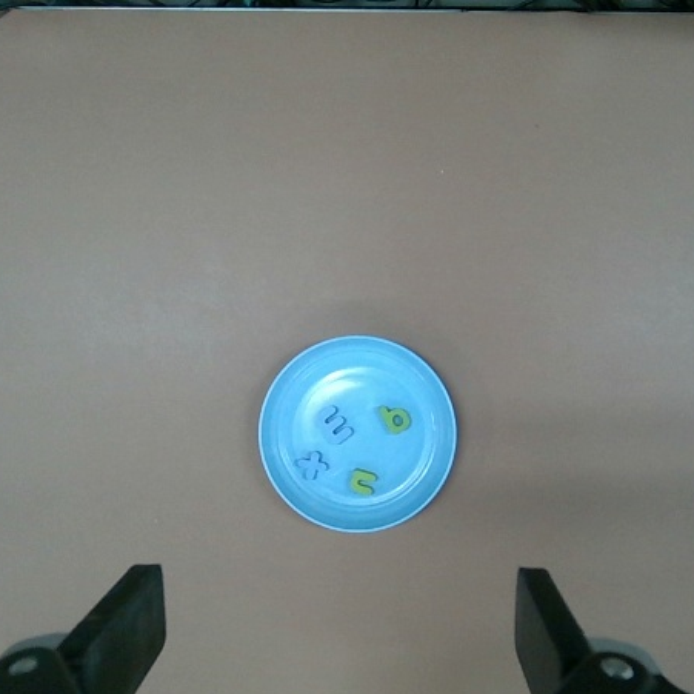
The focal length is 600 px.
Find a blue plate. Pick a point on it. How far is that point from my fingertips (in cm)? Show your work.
Where the fingertips would meet: pixel (339, 601), depth ~ 16.4 cm
Blue plate: pixel (419, 403), depth ~ 62.0 cm
Forward = object depth - fingertip depth = 62.0 - 16.4 = 45.6 cm
Right of the fingertips ~ 5.4 cm
Down from the fingertips ~ -3.3 cm
Straight-line distance = sqrt(forward**2 + right**2 + down**2) = sqrt(45.6**2 + 5.4**2 + (-3.3)**2) = 46.0 cm
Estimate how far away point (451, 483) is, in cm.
62.9
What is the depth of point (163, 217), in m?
0.62
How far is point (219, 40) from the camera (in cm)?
61.9
